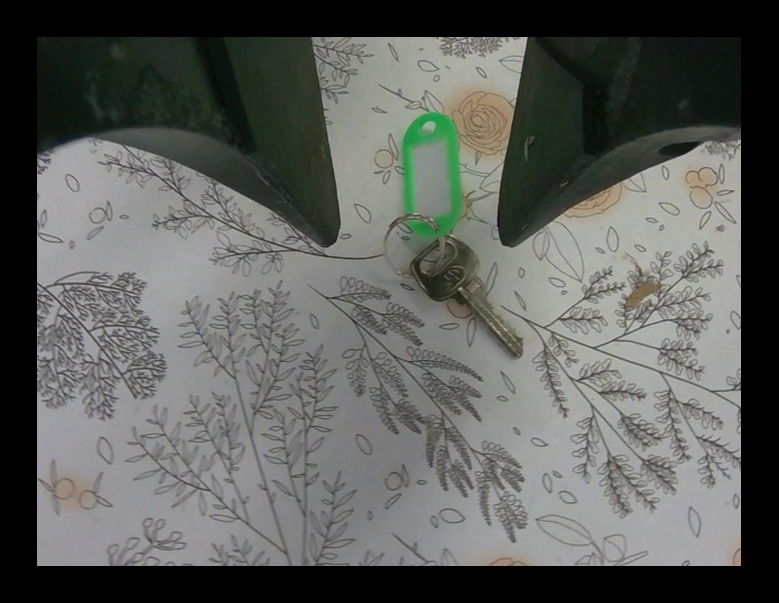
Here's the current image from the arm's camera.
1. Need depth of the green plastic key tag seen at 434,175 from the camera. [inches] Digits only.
7
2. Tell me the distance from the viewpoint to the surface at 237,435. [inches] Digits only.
7
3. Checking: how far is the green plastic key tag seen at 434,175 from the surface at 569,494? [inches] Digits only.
5
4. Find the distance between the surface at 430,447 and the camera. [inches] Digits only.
7
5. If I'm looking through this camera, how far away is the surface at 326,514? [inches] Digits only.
7
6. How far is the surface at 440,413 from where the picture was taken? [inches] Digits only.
7
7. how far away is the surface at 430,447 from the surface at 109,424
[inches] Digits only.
4
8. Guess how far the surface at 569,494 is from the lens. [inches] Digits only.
7
